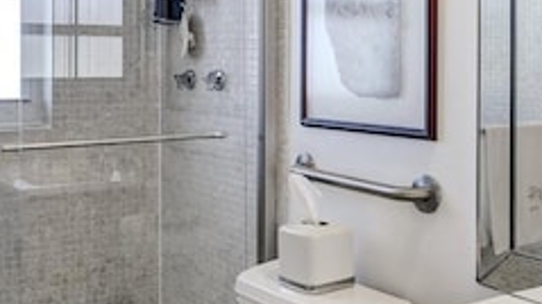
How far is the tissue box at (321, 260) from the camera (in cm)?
178.7
